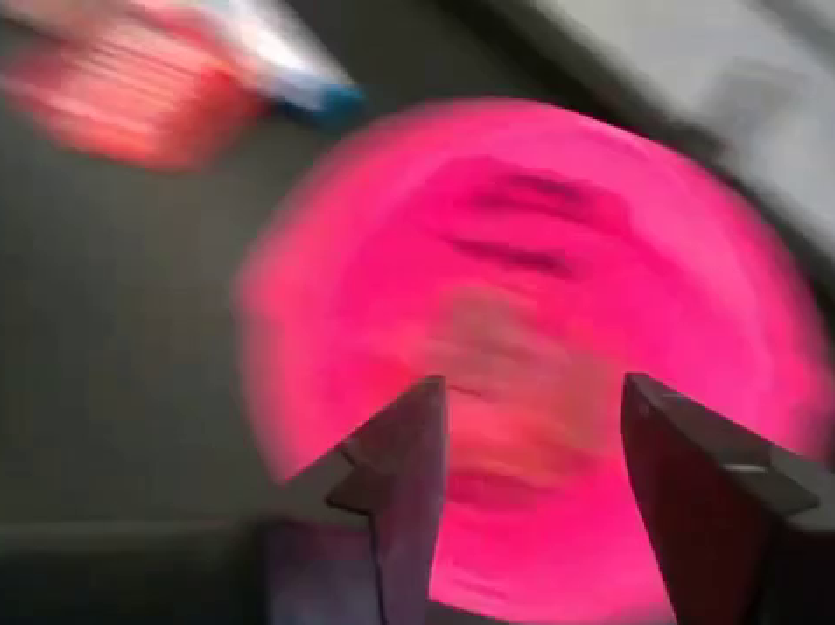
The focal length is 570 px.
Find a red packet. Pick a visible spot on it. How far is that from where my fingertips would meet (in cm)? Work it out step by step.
Where the fingertips would meet: pixel (533, 409), depth ≈ 10.9 cm
Red packet: pixel (133, 90), depth ≈ 27.2 cm
Ahead = object depth - fingertip depth = 27.2 - 10.9 = 16.3 cm
Right of the fingertips ≈ -17.7 cm
Down from the fingertips ≈ -12.5 cm
Distance = √(ahead² + right² + down²) = √(16.3² + (-17.7)² + (-12.5)²) = 27.1 cm
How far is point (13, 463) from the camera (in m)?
0.231
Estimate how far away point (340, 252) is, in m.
0.164
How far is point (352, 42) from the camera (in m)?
0.308
